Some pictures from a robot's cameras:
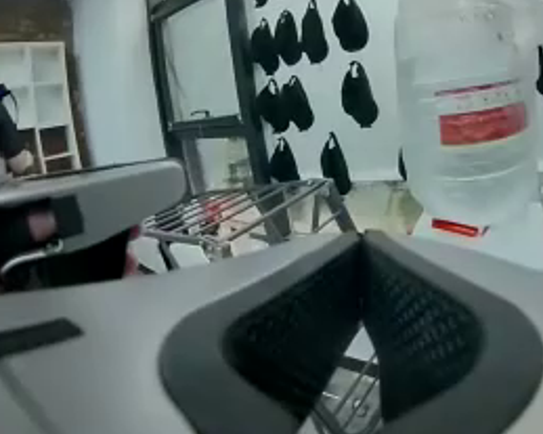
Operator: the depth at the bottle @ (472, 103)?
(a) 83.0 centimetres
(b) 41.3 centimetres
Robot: b
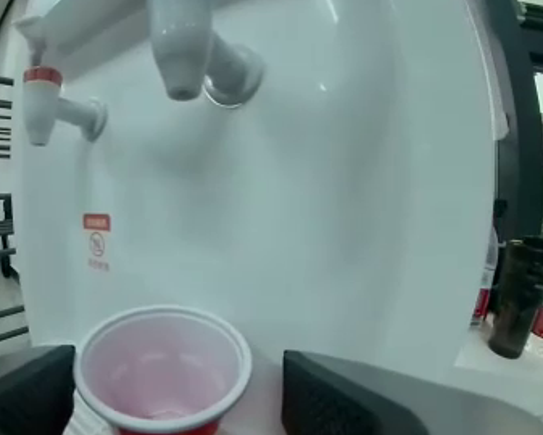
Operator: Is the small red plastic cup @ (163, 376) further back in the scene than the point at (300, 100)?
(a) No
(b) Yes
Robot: a
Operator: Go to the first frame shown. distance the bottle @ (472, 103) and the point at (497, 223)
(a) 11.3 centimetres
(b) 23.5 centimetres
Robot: b
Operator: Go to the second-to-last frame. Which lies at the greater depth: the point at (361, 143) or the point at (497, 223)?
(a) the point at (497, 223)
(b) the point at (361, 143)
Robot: b
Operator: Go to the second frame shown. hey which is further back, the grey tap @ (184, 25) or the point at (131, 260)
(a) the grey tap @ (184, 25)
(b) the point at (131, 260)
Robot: b
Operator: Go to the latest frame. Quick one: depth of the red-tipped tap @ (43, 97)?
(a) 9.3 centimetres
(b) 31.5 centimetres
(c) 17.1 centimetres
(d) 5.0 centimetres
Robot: a
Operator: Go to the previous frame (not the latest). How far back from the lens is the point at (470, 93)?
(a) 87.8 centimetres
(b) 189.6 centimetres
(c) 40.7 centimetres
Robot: c
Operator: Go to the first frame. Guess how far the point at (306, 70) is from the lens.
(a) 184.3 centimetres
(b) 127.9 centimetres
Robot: b
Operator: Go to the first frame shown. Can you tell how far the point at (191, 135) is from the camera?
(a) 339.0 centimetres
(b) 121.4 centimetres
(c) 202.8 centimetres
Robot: c
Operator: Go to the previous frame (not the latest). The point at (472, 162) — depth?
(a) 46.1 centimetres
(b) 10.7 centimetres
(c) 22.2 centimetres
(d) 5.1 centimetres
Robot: a
